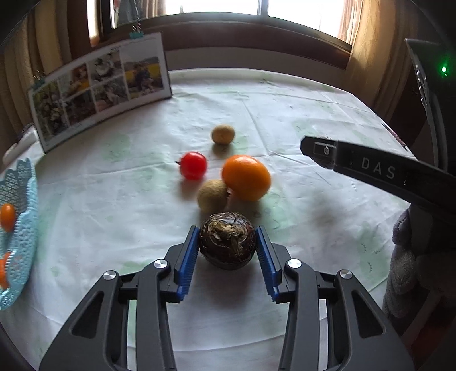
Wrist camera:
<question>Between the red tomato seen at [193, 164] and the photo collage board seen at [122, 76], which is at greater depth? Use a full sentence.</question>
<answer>Measured from the camera, the farther of the red tomato seen at [193, 164] and the photo collage board seen at [122, 76] is the photo collage board.</answer>
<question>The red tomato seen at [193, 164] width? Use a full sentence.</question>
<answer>The span of the red tomato seen at [193, 164] from edge to edge is 25 mm.</answer>
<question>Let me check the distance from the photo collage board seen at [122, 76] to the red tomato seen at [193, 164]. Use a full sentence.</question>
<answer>distance from the photo collage board seen at [122, 76] to the red tomato seen at [193, 164] is roughly 245 mm</answer>
